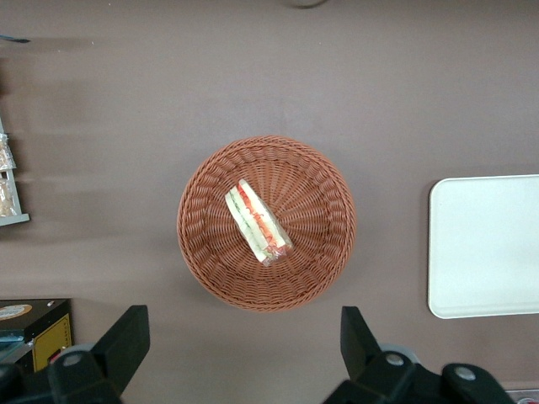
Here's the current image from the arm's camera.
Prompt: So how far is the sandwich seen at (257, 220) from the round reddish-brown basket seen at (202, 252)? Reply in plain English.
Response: Straight-line distance, the sandwich seen at (257, 220) to the round reddish-brown basket seen at (202, 252): 0.133 metres.

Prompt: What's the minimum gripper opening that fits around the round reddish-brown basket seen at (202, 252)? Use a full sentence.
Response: The span of the round reddish-brown basket seen at (202, 252) from edge to edge is 0.293 metres.

